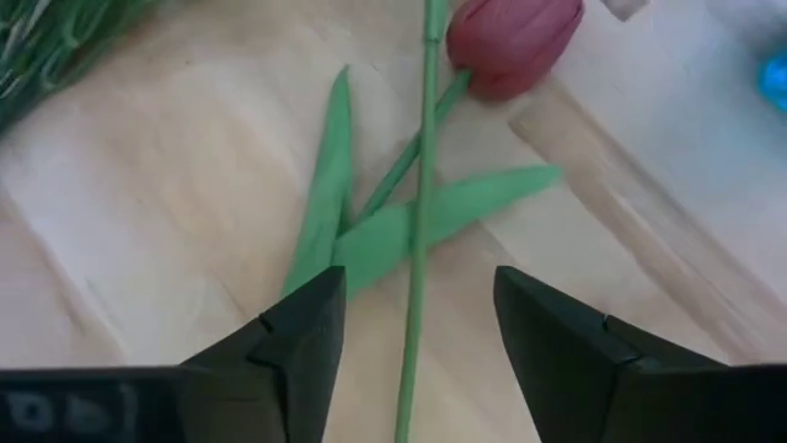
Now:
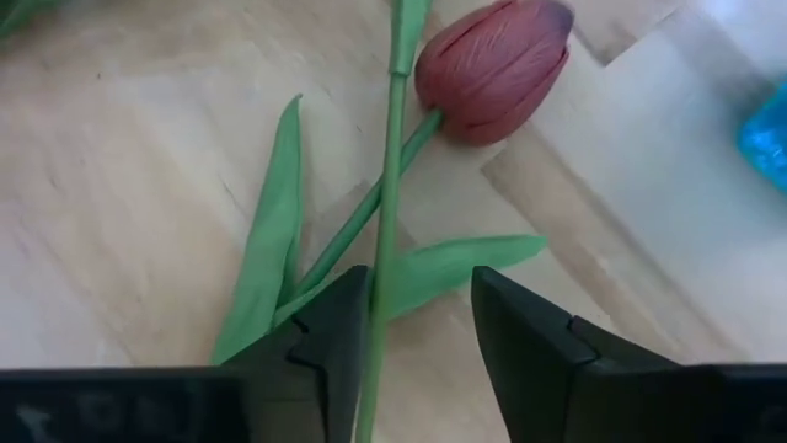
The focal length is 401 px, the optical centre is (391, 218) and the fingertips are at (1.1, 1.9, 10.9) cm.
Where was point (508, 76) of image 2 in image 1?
[527, 32]
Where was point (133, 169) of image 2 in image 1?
[218, 136]
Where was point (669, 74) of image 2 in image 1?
[691, 23]
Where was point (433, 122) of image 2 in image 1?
[463, 80]
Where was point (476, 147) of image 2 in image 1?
[503, 100]
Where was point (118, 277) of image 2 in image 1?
[212, 222]
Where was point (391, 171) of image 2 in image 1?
[428, 125]
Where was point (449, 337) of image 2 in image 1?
[480, 267]
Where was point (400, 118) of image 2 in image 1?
[433, 79]
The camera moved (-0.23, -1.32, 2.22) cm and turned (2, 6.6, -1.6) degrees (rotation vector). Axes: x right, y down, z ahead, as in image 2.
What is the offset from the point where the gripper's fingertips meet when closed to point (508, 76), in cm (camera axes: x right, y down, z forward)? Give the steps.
Same point in image 1: (527, 32)
Lens distortion: small
Corrected for the turn = (527, 32) rotated by (-2, -6.6, 1.6) degrees = (480, 57)
Parallax in x = 480 - 508 = -28 px
Pixels from centre = 480 - 391 = 89 px
Depth = (focal length · move right - pixels from centre · move ahead) / parallax = (401 · (-0.23) - 89 · 2.22) / (-28) = (-92.23 - 197.58) / (-28) = -289.81 / (-28) = 10.4 cm
Right of the camera = (x - centre x) · depth / focal length = (508 - 391) · 10.4 / 401 = 3.0 cm
Down from the camera = (y - centre y) · depth / focal length = (76 - 218) · 10.4 / 401 = -3.7 cm
Offset = (right, down, depth) - fingertips = (3.0, -3.7, 10.4) - (1.1, 1.9, 10.9) = (1.9, -5.6, -0.5) cm
Would closing now pinch that exact spot? no
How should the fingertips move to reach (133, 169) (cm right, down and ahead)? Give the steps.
Same point in image 1: (218, 136)
Lens distortion: small
Corrected for the turn = (218, 136) rotated by (-2, -6.6, 1.6) degrees = (164, 140)
Parallax in x = 164 - 133 = 31 px
Pixels from centre = 164 - 391 = -227 px
Depth = (focal length · move right - pixels from centre · move ahead) / parallax = (401 · (-0.23) - (-227) · 2.22) / 31 = (-92.23 - (-503.94)) / 31 = 411.71 / 31 = 13.3 cm
Right of the camera = (x - centre x) · depth / focal length = (133 - 391) · 13.3 / 401 = -8.6 cm
Down from the camera = (y - centre y) · depth / focal length = (169 - 218) · 13.3 / 401 = -1.6 cm
Offset = (right, down, depth) - fingertips = (-8.6, -1.6, 13.3) - (1.1, 1.9, 10.9) = (-9.7, -3.5, 2.4) cm
Would closing now pinch that exact spot? no
